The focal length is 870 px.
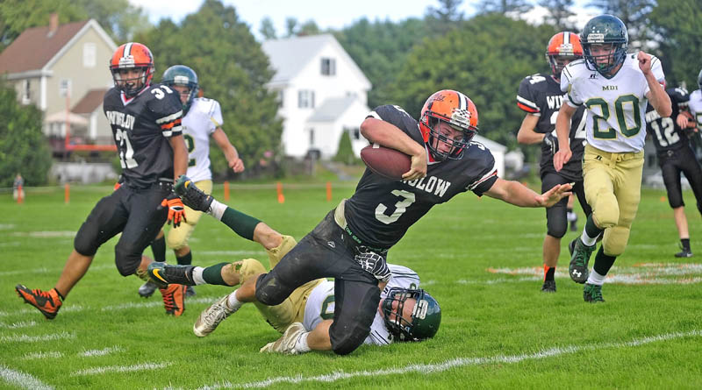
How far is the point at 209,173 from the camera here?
8109mm

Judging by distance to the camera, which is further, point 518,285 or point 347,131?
point 347,131

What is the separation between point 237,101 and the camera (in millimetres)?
38875

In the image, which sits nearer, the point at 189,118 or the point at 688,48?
the point at 189,118

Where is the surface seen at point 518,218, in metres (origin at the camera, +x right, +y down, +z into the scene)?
(3.14, 0.44, 16.33)

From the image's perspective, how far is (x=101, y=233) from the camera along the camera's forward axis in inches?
246

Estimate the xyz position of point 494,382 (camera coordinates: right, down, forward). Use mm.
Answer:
(644, 843, 3904)

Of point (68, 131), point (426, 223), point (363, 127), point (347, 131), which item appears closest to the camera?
point (363, 127)

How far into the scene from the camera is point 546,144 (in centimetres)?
718

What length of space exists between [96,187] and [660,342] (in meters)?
27.0

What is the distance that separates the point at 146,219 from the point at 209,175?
6.30 feet

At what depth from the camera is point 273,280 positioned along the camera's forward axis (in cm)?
489

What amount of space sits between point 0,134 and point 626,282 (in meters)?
27.6

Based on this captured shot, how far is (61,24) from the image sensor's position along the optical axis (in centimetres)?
4531

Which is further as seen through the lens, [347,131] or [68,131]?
[347,131]

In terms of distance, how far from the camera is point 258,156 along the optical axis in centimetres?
3853

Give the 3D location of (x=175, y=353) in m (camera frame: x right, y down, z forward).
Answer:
(-0.99, 0.90, 4.91)

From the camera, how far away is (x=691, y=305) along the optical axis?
5.66 metres

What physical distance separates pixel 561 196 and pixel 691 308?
1.52 meters

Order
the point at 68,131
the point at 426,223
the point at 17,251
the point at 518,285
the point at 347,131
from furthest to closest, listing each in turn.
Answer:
the point at 347,131 > the point at 68,131 > the point at 426,223 > the point at 17,251 > the point at 518,285

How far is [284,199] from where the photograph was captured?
26672mm

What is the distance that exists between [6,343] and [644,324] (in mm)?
3801

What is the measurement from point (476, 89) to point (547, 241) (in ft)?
131
